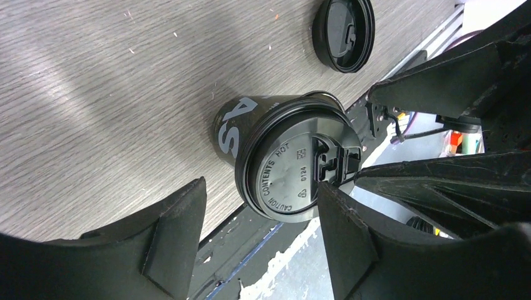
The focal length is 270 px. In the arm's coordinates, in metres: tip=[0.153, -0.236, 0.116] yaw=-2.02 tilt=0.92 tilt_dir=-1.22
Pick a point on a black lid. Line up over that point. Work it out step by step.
Black lid: pixel (344, 21)
Where the gripper would land: (242, 176)
Error right in the picture ≈ 0.199 m
Error up in the picture ≈ 0.118 m
Picture right, in the arm's axes = (cos(yaw), sin(yaw)) = (cos(-2.02), sin(-2.02)) = (-0.434, -0.901)
Picture up, in the arm's axes = (-sin(yaw), cos(yaw)) = (0.901, -0.434)
Move = error right × picture right + error up × picture up = 0.199 × (-0.434, -0.901) + 0.118 × (0.901, -0.434) = (0.020, -0.231) m
Goal = tip + move = (0.153, -0.236) + (0.020, -0.231) = (0.173, -0.467) m
Distance to move = √(0.020² + (-0.231)²) = 0.232 m
Lined up before the move (within 0.02 m)? 0.232 ≥ 0.02, so no
